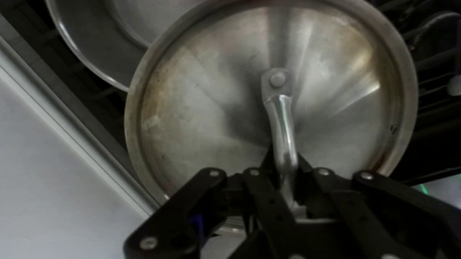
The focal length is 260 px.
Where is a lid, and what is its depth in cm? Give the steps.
Pixel: (212, 107)
Edges: (126, 108), (415, 74)
Span in the image = sqrt((415 - 126)^2 + (108 - 74)^2) = 291 px
Physical span: about 17.5 cm
Depth = focal length * physical span / span in the image = 260 * 17.5 / 291 = 15.6 cm
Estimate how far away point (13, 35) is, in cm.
42.4
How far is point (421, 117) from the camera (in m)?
0.425
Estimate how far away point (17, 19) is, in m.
0.342
